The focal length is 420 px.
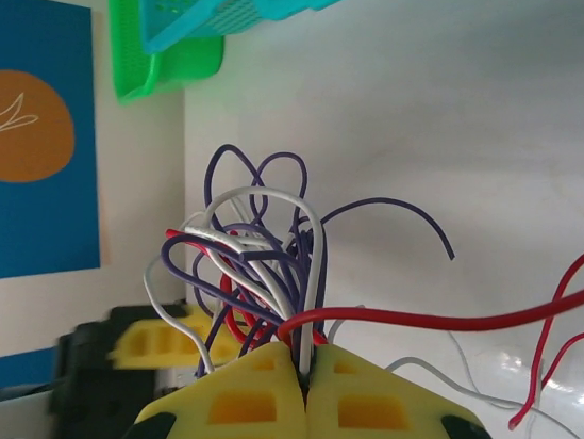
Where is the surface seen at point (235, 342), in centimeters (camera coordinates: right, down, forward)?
(-2.2, 4.8, 16.4)

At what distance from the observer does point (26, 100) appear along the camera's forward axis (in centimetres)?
61.7

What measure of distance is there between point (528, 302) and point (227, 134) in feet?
1.359

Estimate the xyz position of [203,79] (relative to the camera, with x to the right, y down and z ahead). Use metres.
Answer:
(-0.117, -0.186, 0.557)

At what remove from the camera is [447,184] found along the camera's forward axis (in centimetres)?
25.7

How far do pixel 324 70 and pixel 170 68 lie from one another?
8.73 inches

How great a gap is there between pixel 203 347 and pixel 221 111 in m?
0.441

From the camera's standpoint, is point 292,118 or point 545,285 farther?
point 292,118

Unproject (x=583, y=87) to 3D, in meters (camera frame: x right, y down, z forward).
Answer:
(0.136, -0.061, 0.189)

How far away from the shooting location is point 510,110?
0.220 m

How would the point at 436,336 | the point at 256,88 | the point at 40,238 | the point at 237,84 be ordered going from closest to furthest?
1. the point at 436,336
2. the point at 256,88
3. the point at 237,84
4. the point at 40,238

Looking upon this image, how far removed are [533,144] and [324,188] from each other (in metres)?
0.184

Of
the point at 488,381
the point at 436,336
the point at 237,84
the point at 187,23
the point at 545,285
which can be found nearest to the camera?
the point at 545,285

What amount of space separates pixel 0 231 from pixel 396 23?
2.042 feet

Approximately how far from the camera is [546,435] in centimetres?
21.3

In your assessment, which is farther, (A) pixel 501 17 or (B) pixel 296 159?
(B) pixel 296 159

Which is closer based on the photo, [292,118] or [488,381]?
[488,381]

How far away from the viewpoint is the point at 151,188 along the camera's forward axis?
28.54 inches

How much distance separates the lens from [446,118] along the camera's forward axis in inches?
10.02

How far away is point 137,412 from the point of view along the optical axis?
0.651 ft

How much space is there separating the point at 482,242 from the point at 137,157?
60.9 centimetres

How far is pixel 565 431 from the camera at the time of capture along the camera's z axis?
0.672 feet

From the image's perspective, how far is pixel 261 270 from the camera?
0.110 m
